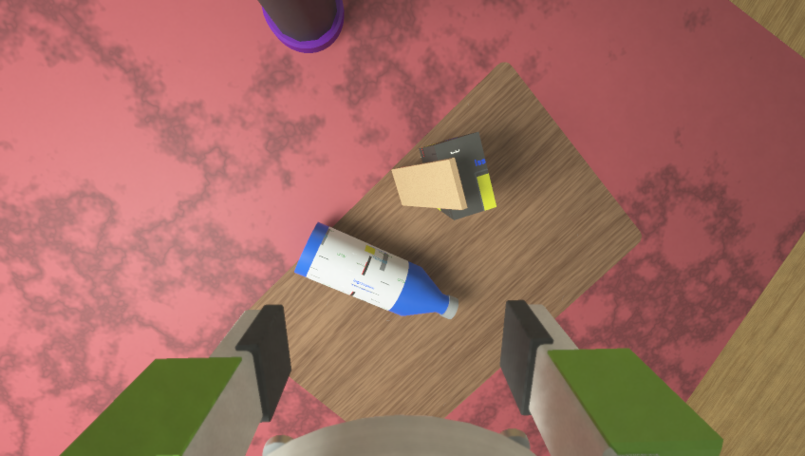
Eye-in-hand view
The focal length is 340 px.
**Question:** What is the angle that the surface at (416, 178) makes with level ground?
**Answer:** Approx. 71 degrees.

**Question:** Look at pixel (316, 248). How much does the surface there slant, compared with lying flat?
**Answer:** Approx. 22 degrees.

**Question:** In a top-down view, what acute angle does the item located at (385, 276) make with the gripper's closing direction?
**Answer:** Approx. 26 degrees.

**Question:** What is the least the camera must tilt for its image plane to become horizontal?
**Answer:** Approx. 13 degrees.

